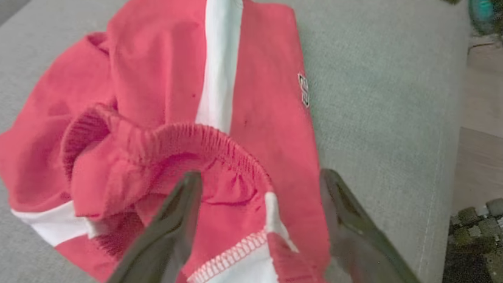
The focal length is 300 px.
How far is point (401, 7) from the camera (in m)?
0.281
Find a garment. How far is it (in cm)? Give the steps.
Pixel: (187, 74)
Opposite edges: (9, 199), (317, 153)
Size in pixels = √((317 - 9)² + (199 - 153)²) = 311 px
True size ≈ 18.4 cm
Depth = focal length · true size / size in pixels = 300 · 18.4 / 311 = 17.7 cm
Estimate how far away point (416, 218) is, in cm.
19.2
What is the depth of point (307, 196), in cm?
18.3
